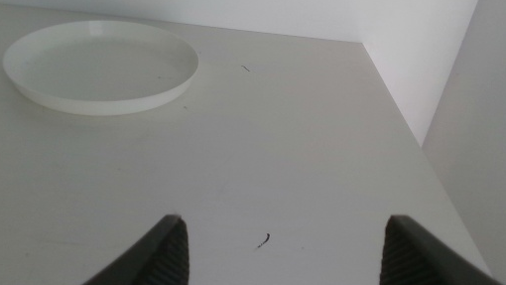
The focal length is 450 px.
### From the tips of the fingers, how far forward along the approach axis is the white bowl at (99, 68) in centimeters? Return JSON.
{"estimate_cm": 37.2}

### Tell me the sideways distance I'd have to cover to line up with the white bowl at (99, 68). I need it in centimeters. Return JSON. Count right as positive.
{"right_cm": -18.5}

